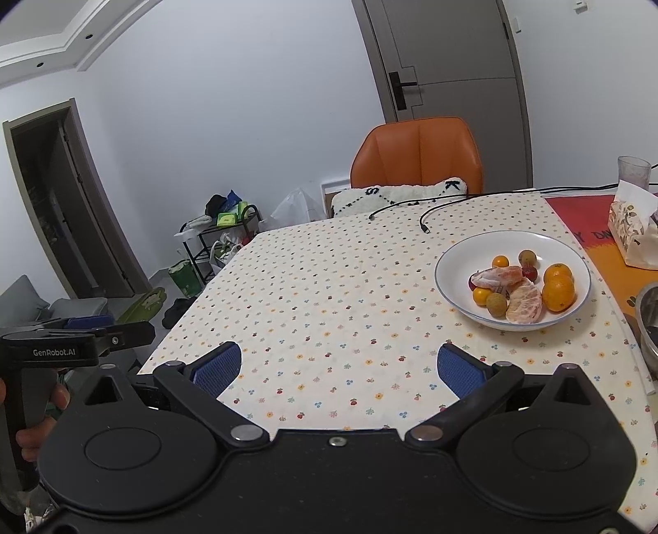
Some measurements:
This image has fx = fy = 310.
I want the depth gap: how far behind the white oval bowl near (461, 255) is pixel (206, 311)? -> ~11.2 centimetres
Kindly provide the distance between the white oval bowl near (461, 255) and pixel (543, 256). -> ~12.6 centimetres
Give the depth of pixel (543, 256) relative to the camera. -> ~36.6 centimetres
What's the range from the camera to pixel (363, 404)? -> ~28.6 centimetres
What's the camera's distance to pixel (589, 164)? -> ~89.3 centimetres
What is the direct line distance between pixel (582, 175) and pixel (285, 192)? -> ~178.3 centimetres
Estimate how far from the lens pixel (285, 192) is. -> ~204.0 centimetres
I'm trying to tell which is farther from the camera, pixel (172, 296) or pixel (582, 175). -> Pixel (172, 296)
